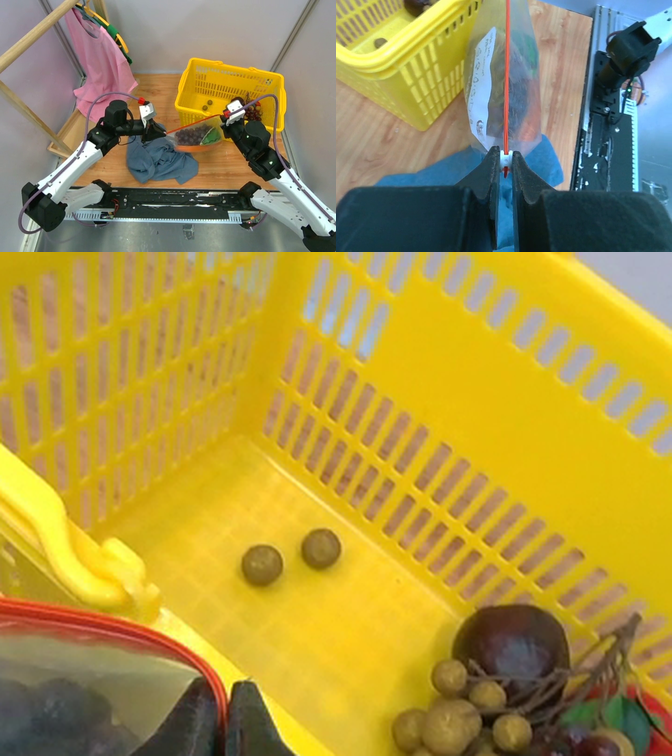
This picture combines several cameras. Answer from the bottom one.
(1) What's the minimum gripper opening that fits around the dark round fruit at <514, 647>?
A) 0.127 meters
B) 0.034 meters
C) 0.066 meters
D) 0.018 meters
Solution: C
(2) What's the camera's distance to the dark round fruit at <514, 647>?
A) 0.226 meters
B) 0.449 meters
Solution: B
